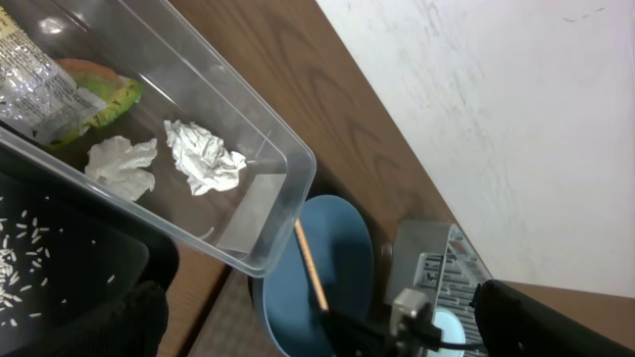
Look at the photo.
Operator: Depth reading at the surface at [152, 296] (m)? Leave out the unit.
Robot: 0.090
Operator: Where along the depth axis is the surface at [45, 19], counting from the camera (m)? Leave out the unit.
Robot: 0.258
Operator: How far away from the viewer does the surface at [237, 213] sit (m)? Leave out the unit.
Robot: 0.361
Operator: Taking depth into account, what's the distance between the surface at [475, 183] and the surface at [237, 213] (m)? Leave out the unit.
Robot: 0.563
